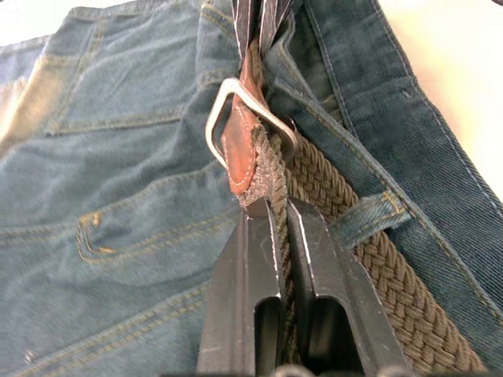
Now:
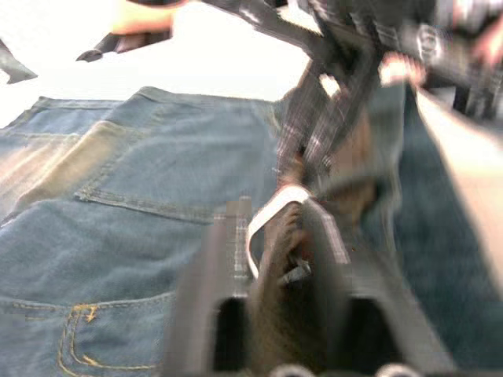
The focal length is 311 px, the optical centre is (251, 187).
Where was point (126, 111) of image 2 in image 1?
[63, 40]
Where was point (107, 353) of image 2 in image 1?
[118, 242]
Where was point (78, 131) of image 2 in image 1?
[24, 74]
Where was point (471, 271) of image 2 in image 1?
[402, 93]
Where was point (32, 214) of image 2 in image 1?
[12, 158]
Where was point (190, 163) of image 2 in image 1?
[143, 73]
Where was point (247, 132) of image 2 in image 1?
[189, 27]
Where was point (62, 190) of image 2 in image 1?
[31, 131]
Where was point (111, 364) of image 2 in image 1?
[122, 246]
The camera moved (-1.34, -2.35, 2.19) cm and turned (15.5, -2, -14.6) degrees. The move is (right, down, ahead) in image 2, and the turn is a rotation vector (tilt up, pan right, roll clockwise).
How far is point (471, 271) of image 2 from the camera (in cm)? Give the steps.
In image 1: (402, 93)
Lens distortion: small
Corrected for the turn = (402, 93) rotated by (-15.5, 2, 14.6) degrees = (419, 220)
Disparity in x = 419 - 471 = -52 px
Pixels from centre = 419 - 251 = 168 px
Depth = (focal length * move right - pixels from centre * move ahead) / disparity = (311 * (-1.34) - 168 * 2.19) / (-52) = (-416.74 - 367.92) / (-52) = -784.66 / (-52) = 15.1 cm
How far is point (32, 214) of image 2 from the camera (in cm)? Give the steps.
In image 1: (12, 158)
Lens distortion: too large to triangulate
Depth: about 24.1 cm
